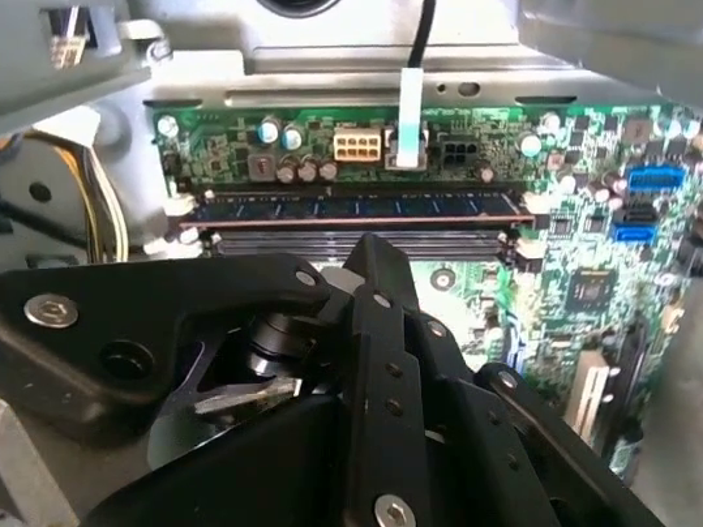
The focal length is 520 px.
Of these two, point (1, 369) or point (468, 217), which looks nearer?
point (1, 369)

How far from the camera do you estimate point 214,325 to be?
94mm

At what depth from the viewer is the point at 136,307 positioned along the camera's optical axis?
79 mm

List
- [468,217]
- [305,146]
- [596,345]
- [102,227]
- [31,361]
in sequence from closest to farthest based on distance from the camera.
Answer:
[31,361] → [468,217] → [305,146] → [102,227] → [596,345]

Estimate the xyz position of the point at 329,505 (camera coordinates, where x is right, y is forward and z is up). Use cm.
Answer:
(-0.3, 6.6, -3.1)

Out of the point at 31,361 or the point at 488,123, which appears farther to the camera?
the point at 488,123

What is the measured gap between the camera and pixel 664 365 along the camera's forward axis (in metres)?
0.265

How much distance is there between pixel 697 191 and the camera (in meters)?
0.220

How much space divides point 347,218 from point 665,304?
0.167m

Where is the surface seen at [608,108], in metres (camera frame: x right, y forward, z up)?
(0.103, 0.206, 0.062)

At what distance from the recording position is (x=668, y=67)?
3.94 inches

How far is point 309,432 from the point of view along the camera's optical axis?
79 mm

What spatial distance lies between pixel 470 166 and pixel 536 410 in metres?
0.131

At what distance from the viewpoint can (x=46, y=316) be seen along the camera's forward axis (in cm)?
6.9

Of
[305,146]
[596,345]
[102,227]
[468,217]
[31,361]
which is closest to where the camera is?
[31,361]

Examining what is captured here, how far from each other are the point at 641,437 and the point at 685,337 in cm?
6.9

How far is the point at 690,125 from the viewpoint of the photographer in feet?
0.674

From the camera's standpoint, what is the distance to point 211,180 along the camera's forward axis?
225mm

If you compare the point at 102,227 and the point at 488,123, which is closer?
the point at 488,123

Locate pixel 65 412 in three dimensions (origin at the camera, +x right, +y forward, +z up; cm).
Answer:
(-3.6, 6.4, -1.9)

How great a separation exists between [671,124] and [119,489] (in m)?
0.230

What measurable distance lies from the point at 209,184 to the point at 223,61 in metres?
0.050

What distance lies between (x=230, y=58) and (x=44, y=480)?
181mm
